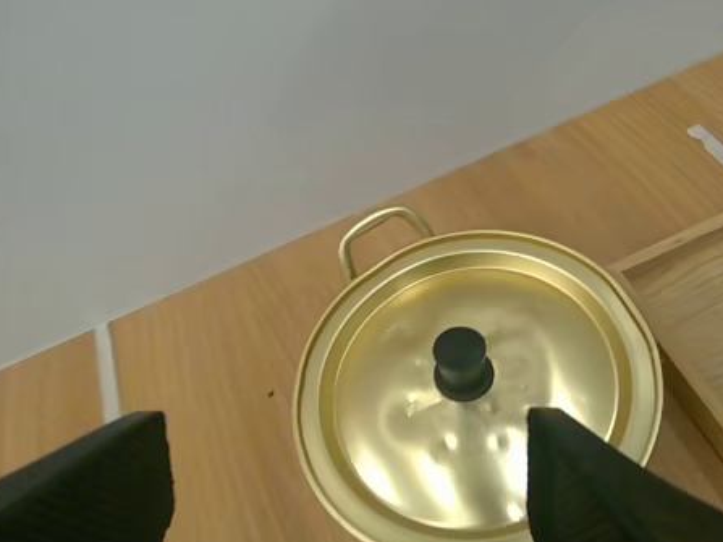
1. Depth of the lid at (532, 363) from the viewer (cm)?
~28.8 cm
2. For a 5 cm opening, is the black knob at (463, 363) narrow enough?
yes
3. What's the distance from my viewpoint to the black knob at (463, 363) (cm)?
~26.7 cm
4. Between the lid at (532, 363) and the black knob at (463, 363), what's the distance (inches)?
~1.5 in
